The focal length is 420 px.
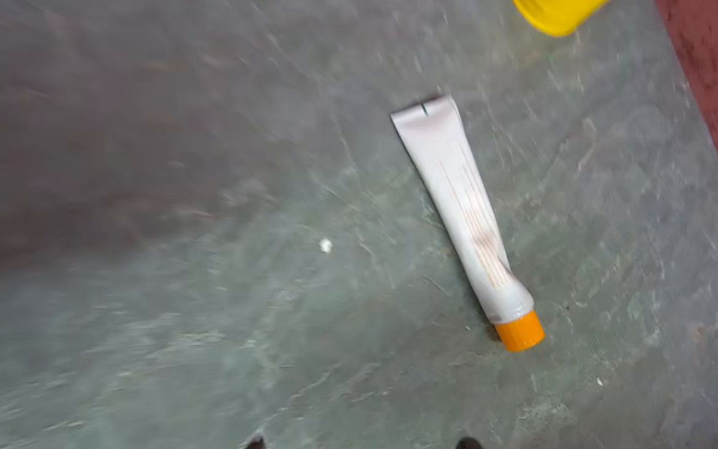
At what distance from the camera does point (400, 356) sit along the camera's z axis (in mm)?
268

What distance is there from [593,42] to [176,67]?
382 mm

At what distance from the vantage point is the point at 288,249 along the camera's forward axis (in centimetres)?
25.7

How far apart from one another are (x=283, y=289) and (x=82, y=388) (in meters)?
0.108

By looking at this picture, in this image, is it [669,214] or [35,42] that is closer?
[35,42]

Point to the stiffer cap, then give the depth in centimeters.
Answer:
(519, 333), 27.3 centimeters

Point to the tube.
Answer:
(464, 213)

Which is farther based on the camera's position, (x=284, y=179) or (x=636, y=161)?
(x=636, y=161)

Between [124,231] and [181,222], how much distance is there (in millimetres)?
29

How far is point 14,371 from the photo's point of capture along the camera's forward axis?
19.7 centimetres

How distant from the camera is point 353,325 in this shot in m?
0.261

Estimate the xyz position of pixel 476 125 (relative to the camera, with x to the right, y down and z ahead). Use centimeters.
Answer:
(9.3, -7.4, 33.2)

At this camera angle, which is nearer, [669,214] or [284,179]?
[284,179]

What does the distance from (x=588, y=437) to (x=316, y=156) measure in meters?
0.272

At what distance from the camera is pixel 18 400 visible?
196 millimetres

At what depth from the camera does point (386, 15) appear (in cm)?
32.4

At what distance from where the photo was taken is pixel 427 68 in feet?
1.073

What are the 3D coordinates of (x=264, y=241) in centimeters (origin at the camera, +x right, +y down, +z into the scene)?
(-5.6, 0.9, 25.3)

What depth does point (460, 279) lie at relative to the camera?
296mm
